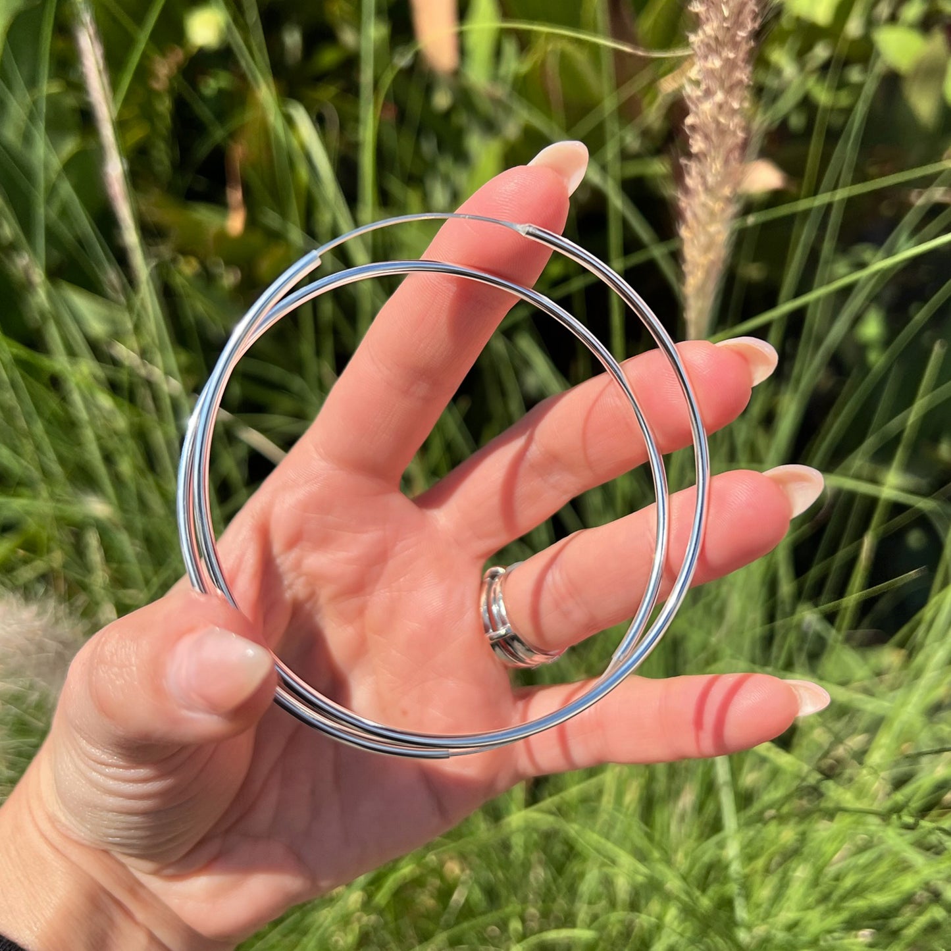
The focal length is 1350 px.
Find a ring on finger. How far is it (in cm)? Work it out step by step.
Pixel: (504, 628)
Endpoints: (482, 575), (528, 667)
Size in pixels = sqrt((528 - 482)^2 + (667 - 575)^2) = 103 px
True size: about 2.0 cm
Depth = focal length * true size / size in pixels = 1350 * 2.0 / 103 = 26.2 cm
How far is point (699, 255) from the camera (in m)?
0.26
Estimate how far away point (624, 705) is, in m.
0.26
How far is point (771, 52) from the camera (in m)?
0.30
